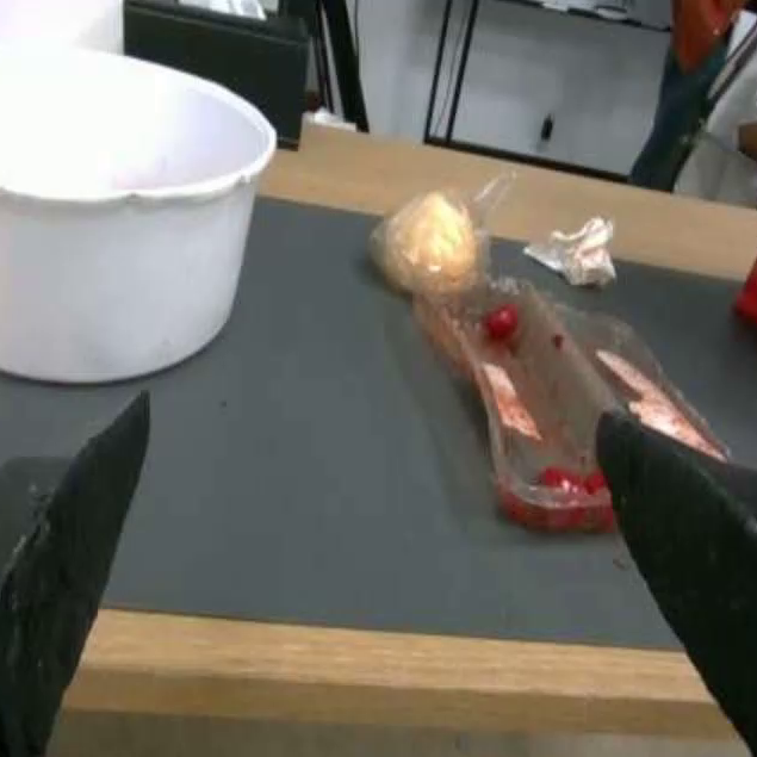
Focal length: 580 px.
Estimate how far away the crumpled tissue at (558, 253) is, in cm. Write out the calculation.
Real size ≈ 7.4 cm
Edges: (526, 255), (609, 251)
Apparent size = √((609 − 526)² + (255 − 251)²) = 83 px
Depth = focal length × real size / apparent size = 580 × 7.4 / 83 = 51.7 cm
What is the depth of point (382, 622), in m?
0.26
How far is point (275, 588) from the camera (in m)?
0.26
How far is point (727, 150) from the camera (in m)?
1.93
